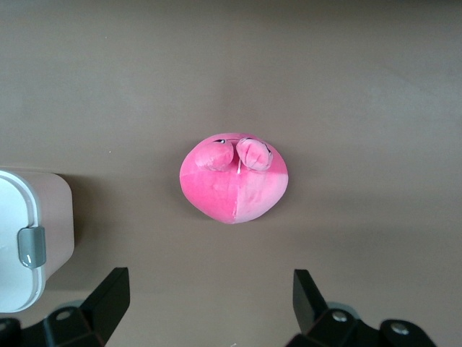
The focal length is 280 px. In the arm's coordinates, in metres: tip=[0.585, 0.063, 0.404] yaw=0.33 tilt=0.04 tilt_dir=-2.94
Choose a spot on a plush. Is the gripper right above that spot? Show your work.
Plush: at (233, 175)
Going straight down, the gripper lands at: (231, 194)
Offset right in the image ≈ 0.004 m
Offset up in the image ≈ 0.029 m
Image right, in the arm's axes = (cos(yaw), sin(yaw)) = (cos(0.33), sin(0.33)) = (0.946, 0.324)
Image up, in the arm's axes = (-sin(yaw), cos(yaw)) = (-0.324, 0.946)
Move = offset right × image right + offset up × image up = 0.004 × (0.946, 0.324) + 0.029 × (-0.324, 0.946) = (-0.006, 0.029) m
Target = tip + move = (0.585, 0.063) + (-0.006, 0.029) = (0.579, 0.092) m
Distance to move = √((-0.006)² + 0.029²) = 0.030 m
Lined up (within 0.02 m)? 0.030 ≥ 0.02, so no
